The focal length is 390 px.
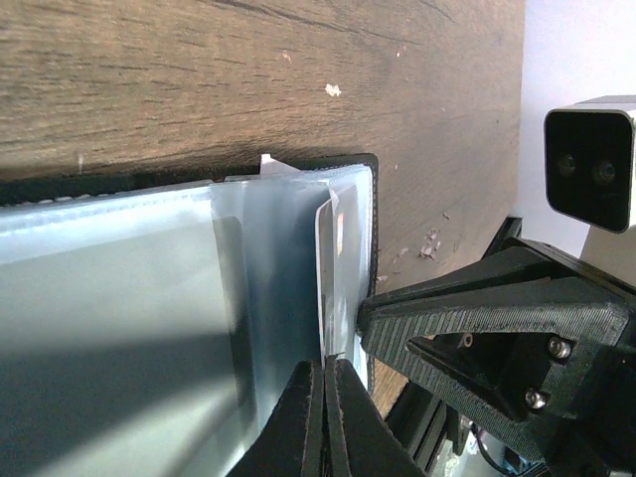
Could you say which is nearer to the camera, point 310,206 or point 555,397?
point 310,206

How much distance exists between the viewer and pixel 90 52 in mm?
66

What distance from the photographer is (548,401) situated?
13.1 centimetres

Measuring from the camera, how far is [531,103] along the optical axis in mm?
539

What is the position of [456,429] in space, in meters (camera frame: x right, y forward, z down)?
(0.104, 0.298, 0.145)

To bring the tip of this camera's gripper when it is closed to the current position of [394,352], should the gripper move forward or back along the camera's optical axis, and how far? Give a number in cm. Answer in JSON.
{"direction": "forward", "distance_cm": 4.0}

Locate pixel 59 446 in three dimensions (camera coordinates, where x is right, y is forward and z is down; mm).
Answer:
(-44, 64, 34)

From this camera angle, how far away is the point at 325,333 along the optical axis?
0.108m

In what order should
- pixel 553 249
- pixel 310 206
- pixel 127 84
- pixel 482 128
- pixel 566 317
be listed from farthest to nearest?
pixel 482 128 → pixel 553 249 → pixel 566 317 → pixel 310 206 → pixel 127 84

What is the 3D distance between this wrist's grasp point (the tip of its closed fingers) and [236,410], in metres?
0.025

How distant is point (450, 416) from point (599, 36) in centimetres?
49.6

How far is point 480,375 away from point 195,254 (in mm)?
125

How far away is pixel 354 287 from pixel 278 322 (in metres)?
0.037

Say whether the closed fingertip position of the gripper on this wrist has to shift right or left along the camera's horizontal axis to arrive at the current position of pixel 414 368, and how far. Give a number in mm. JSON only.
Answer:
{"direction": "right", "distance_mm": 32}

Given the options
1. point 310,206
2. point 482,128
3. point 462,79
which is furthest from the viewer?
point 482,128

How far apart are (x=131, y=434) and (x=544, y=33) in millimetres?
625

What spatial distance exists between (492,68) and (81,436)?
1.254 ft

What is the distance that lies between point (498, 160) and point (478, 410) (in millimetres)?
328

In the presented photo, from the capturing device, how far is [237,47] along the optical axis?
0.308ft

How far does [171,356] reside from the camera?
0.264 ft

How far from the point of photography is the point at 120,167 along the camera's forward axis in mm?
73

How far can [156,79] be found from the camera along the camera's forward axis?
0.253ft

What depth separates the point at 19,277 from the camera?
56 mm

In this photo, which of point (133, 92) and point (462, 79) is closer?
point (133, 92)

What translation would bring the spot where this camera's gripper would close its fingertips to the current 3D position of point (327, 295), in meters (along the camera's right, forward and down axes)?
(0.001, 0.013, -0.020)

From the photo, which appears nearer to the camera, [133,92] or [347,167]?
[133,92]

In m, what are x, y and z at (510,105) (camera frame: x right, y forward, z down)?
(0.214, 0.438, -0.154)
